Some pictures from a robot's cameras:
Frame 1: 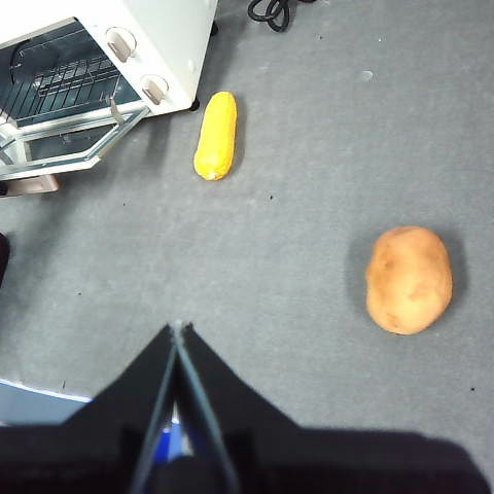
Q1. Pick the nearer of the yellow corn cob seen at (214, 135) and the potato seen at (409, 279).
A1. potato

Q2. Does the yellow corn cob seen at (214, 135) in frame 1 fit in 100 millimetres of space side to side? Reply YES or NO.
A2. YES

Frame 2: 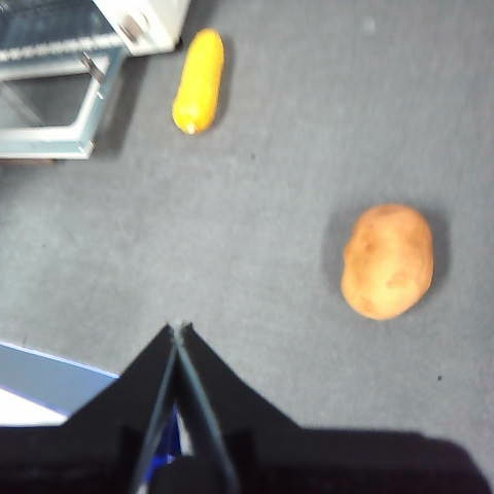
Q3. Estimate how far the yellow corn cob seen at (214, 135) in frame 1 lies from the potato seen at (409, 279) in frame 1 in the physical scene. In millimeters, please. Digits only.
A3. 290

